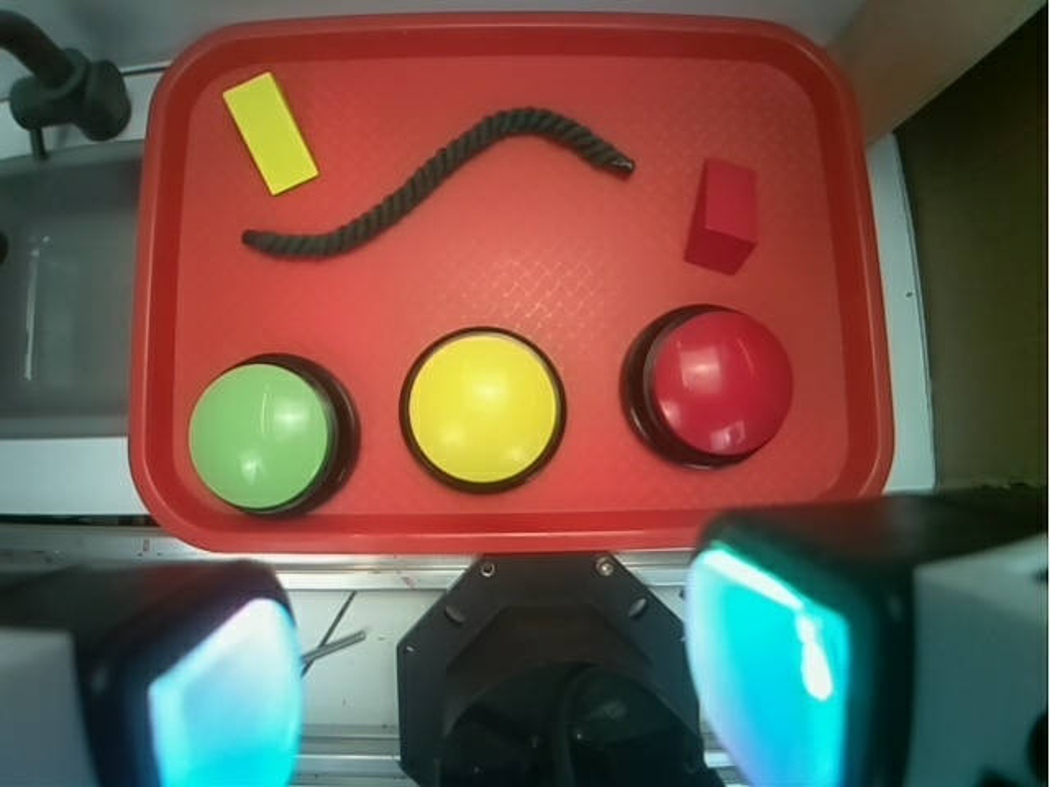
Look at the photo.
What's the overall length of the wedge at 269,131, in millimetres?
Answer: Maybe 64 mm.
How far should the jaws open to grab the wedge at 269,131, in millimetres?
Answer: 29 mm wide.
